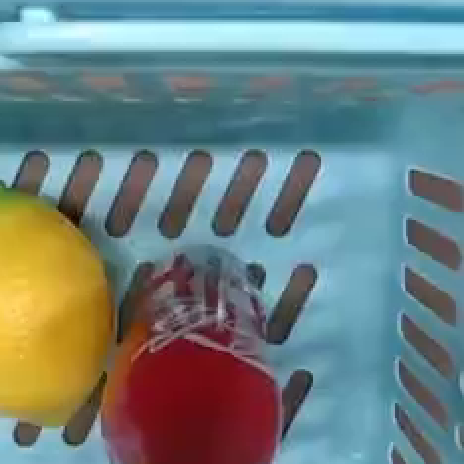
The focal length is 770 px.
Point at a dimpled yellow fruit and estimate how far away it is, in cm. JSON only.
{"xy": [22, 280], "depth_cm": 26.3}
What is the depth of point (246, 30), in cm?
12.9
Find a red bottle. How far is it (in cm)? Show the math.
Pixel: (189, 399)
Endpoints: (110, 450), (274, 450)
Size in the image = 274 - 110 = 164 px
Physical size ≈ 4.2 cm
Distance from the camera = focal length · physical size / size in the image = 770 · 4.2 / 164 = 19.7 cm
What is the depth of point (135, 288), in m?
0.319
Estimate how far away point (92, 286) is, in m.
0.276
